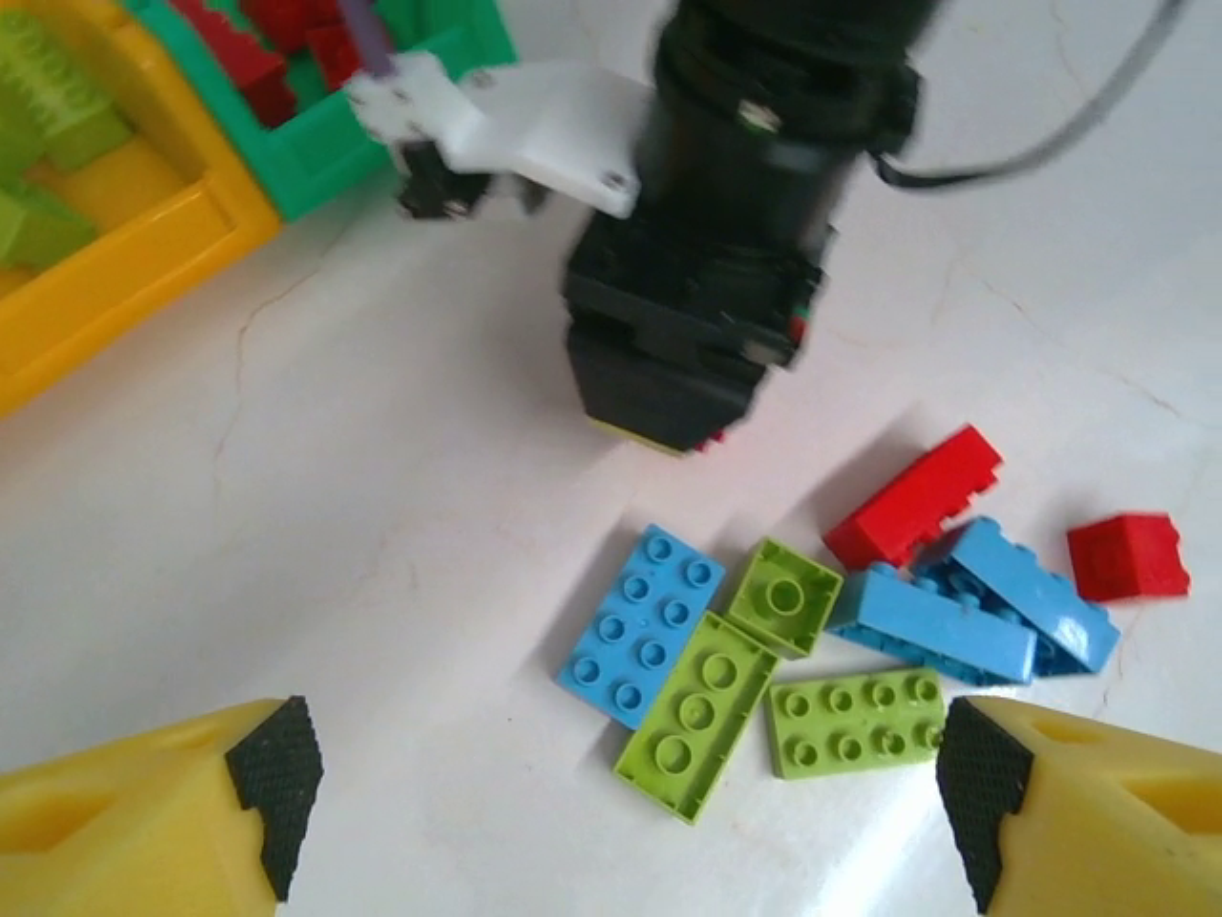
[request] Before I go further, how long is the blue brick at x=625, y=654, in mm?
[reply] I'd guess 62 millimetres.
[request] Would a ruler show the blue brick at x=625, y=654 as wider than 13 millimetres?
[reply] Yes.
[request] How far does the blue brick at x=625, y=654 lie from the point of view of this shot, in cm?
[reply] 25 centimetres.
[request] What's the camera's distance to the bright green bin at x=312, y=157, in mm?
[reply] 279 millimetres or so.
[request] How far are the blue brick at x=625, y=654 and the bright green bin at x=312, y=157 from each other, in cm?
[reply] Somewhere around 21 centimetres.
